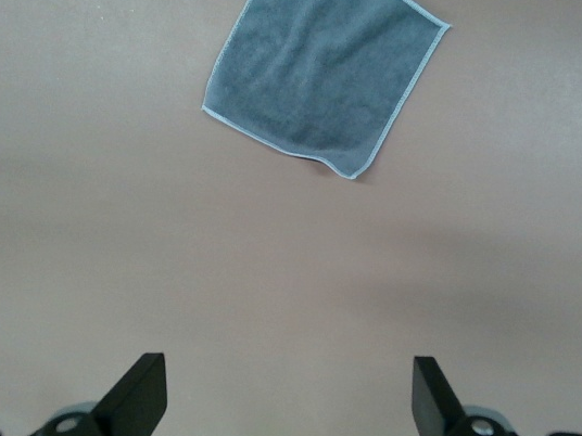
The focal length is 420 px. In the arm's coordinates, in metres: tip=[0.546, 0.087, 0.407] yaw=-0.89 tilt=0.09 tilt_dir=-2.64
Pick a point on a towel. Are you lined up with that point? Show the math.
Towel: pixel (326, 52)
Where the gripper would land: (314, 195)
Offset right in the picture ~ 0.017 m
Offset up in the picture ~ 0.179 m
Picture right, in the arm's axes = (cos(yaw), sin(yaw)) = (cos(-0.89), sin(-0.89)) = (0.629, -0.777)
Picture up, in the arm's axes = (-sin(yaw), cos(yaw)) = (0.777, 0.629)
Move = offset right * picture right + offset up * picture up = 0.017 * (0.629, -0.777) + 0.179 * (0.777, 0.629) = (0.150, 0.099) m
Goal = tip + move = (0.546, 0.087) + (0.150, 0.099) = (0.696, 0.186) m
Length of the move = sqrt(0.150**2 + 0.099**2) = 0.180 m
Lined up (within 0.02 m)? 0.180 >= 0.02, so no
